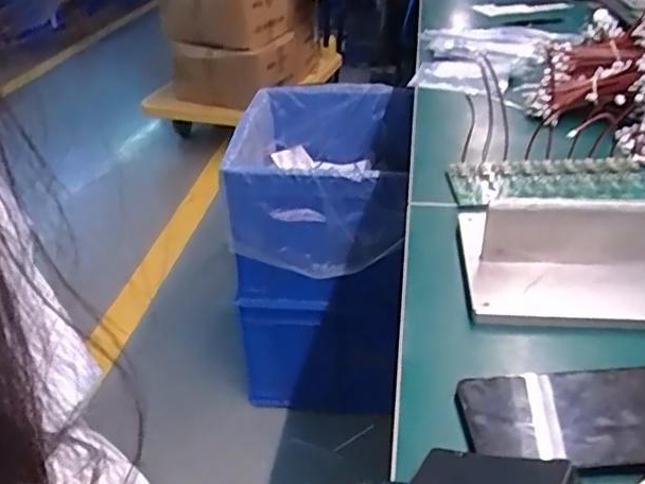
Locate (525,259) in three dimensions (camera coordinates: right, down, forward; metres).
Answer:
(0.161, 0.014, 0.478)

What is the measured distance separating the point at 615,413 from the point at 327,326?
2.750 feet

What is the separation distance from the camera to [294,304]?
1132 mm

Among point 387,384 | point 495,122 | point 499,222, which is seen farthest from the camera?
point 387,384

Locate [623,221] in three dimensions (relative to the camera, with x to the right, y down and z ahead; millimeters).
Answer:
(227, -16, 454)

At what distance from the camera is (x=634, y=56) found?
27.23 inches

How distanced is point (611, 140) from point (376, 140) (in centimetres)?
64.7

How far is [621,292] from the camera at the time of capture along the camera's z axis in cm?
44.4

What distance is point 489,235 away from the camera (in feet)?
1.553

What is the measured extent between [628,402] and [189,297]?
3.473ft

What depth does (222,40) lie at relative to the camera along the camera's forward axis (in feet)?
7.175

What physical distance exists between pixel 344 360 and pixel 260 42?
1.258m

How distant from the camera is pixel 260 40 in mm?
2023

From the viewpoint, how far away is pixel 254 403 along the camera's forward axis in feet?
4.145

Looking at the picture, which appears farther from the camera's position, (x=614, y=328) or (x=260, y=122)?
(x=260, y=122)

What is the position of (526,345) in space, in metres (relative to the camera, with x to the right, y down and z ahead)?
(0.142, 0.072, 0.419)

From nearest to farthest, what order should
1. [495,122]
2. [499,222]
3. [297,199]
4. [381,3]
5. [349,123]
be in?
1. [499,222]
2. [495,122]
3. [297,199]
4. [349,123]
5. [381,3]

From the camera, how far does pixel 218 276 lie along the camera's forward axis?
49.63 inches

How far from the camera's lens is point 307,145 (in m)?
1.266

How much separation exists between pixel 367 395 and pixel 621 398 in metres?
0.817

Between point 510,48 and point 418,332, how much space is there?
23.11 inches

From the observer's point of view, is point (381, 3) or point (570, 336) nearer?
point (570, 336)

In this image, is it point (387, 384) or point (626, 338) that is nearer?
point (626, 338)
